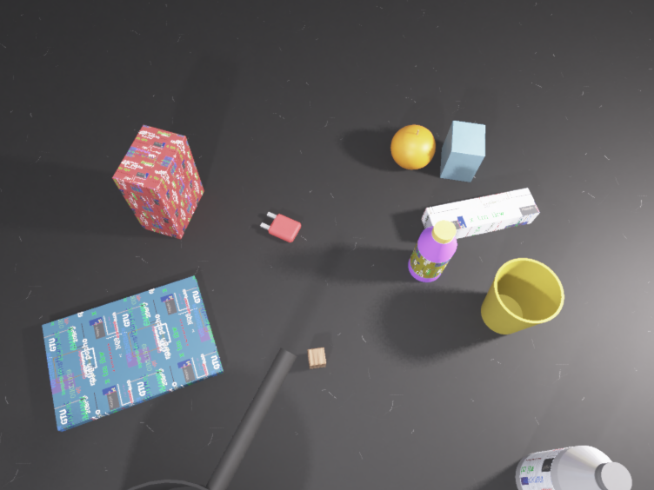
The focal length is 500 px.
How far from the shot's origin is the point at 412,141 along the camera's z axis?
2.656 ft

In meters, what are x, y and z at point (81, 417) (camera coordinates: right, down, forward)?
(-0.322, 0.226, 0.656)

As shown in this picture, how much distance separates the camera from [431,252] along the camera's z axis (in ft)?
2.28

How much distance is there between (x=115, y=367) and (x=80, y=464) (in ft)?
0.41

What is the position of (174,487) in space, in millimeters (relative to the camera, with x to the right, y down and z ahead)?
(-192, 305, 630)

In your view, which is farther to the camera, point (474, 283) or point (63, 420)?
point (474, 283)

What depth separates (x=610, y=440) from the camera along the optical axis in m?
0.68

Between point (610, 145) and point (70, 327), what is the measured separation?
3.086ft

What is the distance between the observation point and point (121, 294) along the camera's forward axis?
2.450 ft

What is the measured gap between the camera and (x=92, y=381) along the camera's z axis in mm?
676

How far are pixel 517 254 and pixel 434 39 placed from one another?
0.48 m

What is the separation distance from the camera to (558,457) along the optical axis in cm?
56.4

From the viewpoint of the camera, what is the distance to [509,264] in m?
0.69

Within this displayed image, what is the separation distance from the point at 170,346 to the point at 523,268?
1.653 feet

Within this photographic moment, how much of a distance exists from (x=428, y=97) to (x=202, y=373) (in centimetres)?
62.8

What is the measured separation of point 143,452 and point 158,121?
54.7 centimetres

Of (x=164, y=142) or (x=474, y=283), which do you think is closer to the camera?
(x=164, y=142)

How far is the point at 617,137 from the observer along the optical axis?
91.4 centimetres

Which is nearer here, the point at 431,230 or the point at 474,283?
the point at 431,230

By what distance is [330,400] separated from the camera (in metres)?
0.69

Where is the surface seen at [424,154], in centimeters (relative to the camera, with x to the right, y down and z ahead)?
(15.8, -14.7, 81.4)
